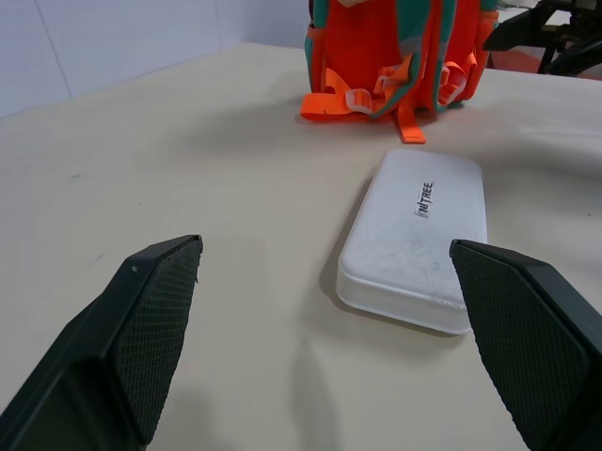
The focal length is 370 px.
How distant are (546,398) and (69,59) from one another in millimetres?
614

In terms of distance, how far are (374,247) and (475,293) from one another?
0.353 ft

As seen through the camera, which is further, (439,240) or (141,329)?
(439,240)

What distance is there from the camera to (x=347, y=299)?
0.635 ft

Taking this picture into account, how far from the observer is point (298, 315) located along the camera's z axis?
0.20m

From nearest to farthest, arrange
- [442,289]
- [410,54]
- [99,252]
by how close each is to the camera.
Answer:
[442,289] < [99,252] < [410,54]

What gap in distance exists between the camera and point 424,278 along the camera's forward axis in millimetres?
179

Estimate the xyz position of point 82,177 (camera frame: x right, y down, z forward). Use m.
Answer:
(-0.191, -0.044, 0.323)

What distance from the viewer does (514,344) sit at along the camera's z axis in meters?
0.07

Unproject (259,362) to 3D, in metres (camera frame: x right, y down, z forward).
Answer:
(-0.020, 0.065, 0.177)

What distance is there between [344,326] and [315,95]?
0.30 meters

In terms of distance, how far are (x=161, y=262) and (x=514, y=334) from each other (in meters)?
0.07

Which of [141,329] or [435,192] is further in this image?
[435,192]

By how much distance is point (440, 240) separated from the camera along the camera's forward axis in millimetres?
203

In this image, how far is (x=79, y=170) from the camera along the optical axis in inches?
13.10

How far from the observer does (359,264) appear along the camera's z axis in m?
0.19

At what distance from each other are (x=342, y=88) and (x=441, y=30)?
118mm

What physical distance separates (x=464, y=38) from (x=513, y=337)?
1.268 feet

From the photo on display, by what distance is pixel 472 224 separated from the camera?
217mm

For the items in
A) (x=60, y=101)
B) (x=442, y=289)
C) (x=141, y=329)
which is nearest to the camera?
(x=141, y=329)

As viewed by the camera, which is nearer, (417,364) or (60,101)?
(417,364)

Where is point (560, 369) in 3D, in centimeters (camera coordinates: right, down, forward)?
(4.3, 2.4, 6.1)

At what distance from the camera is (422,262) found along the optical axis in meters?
0.19
